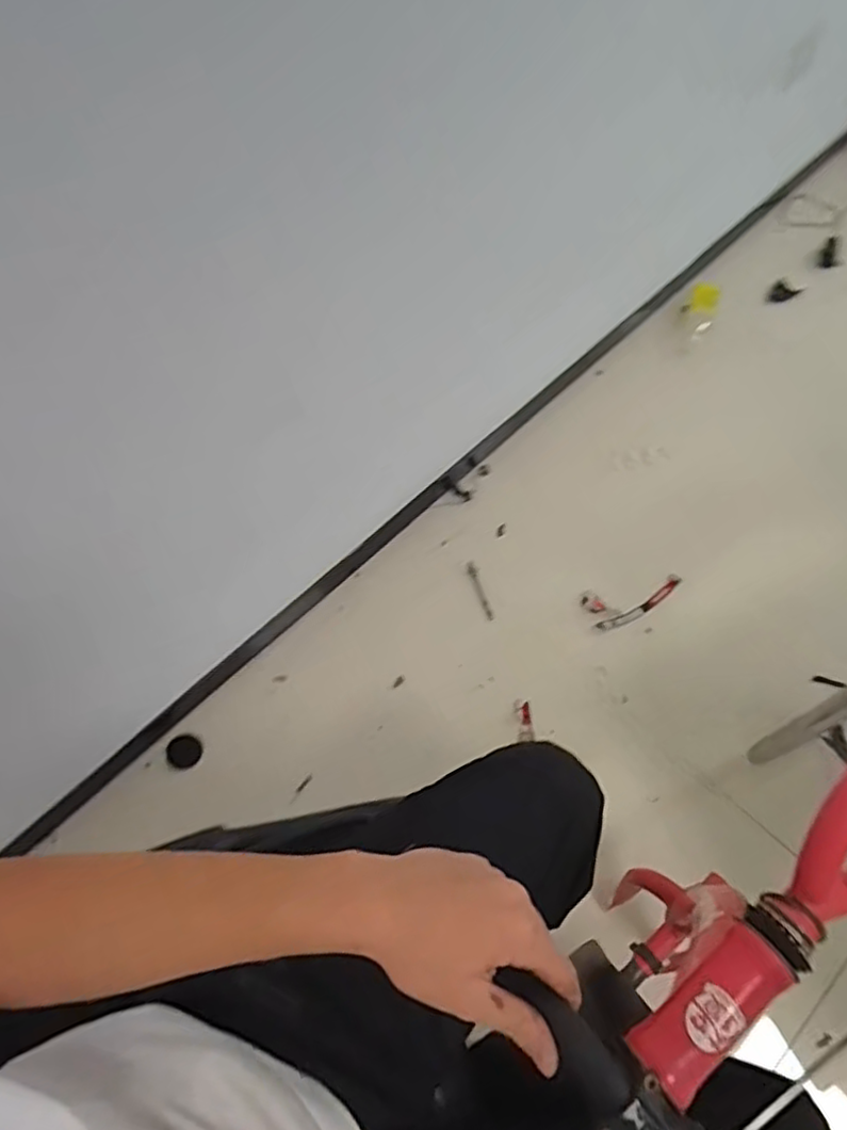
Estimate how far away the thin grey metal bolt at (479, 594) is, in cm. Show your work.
Edge pixels: (469, 562), (489, 621)
Real size ≈ 10.6 cm
Apparent size = √((489 - 469)² + (621 - 562)²) = 62 px
Focal length ≈ 680 px
Depth = focal length · real size / apparent size = 680 · 10.6 / 62 = 116.3 cm
